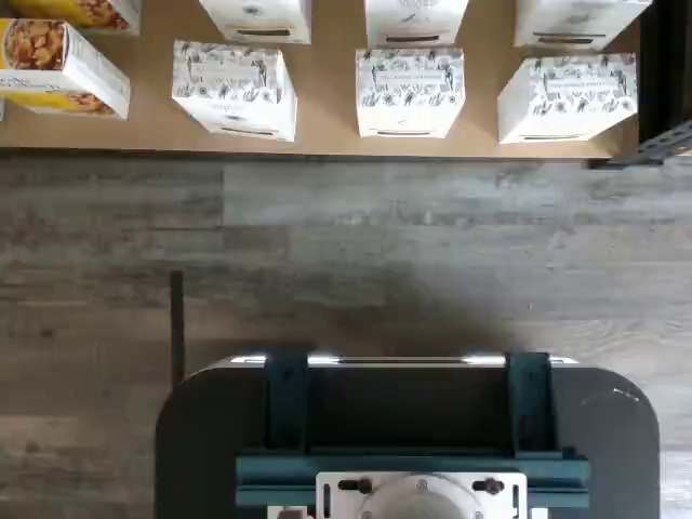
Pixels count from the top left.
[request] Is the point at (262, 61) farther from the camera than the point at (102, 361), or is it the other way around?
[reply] The point at (102, 361).
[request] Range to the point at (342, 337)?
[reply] 0.992 m.
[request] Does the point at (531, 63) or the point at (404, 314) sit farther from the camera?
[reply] The point at (404, 314).
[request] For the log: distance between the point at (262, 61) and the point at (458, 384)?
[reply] 0.416 m.
